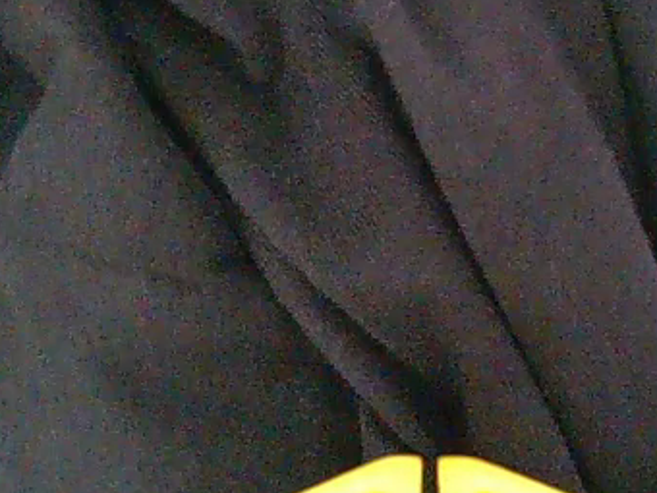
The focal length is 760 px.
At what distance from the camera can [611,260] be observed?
103mm

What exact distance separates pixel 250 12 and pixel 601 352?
71 millimetres

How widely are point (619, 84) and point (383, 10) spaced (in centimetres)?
3.9

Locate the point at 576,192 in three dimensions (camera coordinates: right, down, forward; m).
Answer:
(0.035, -0.008, 0.103)

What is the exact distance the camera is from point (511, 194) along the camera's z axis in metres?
0.103

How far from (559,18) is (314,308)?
56 millimetres

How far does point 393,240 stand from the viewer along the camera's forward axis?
0.350 ft

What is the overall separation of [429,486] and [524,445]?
1.09 inches

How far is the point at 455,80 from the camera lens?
0.103 meters

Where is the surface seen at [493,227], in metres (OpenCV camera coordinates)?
(0.023, -0.003, 0.103)

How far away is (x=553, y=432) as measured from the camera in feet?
0.347

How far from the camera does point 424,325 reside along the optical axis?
0.350 ft

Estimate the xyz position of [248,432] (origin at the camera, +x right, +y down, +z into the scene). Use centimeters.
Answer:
(-1.2, 2.9, 12.4)

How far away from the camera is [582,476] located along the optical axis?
10.8 centimetres

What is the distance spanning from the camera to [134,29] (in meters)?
0.117

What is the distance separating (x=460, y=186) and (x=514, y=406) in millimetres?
32

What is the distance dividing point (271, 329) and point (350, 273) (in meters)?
0.020

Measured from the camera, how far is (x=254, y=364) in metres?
0.122
